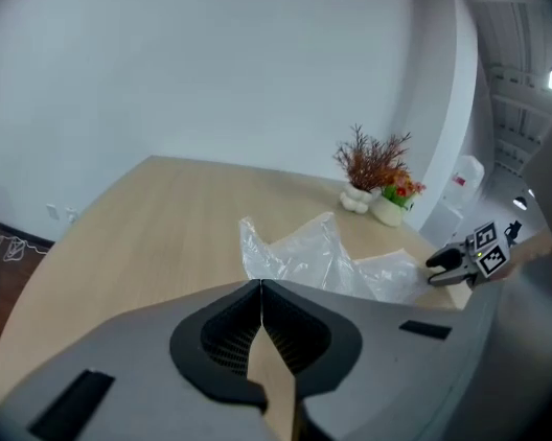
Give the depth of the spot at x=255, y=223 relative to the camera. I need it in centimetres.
about 33.6 centimetres

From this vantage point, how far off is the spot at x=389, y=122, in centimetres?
about 73.8 centimetres

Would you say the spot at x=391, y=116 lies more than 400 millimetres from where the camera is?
yes

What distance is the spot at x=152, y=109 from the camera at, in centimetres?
about 40.1 centimetres

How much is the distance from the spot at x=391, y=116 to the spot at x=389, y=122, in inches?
about 1.6 inches

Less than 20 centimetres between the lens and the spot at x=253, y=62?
no

